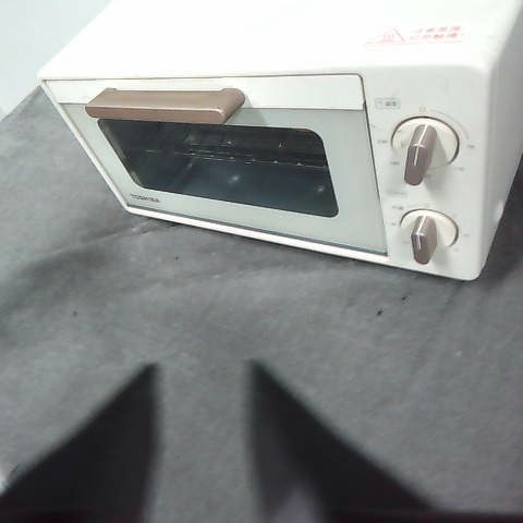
> Can you estimate how wide the handle at pixel x=151, y=106 actually is?
a. 3.7 cm
b. 9.0 cm
c. 5.8 cm
d. 2.4 cm
d
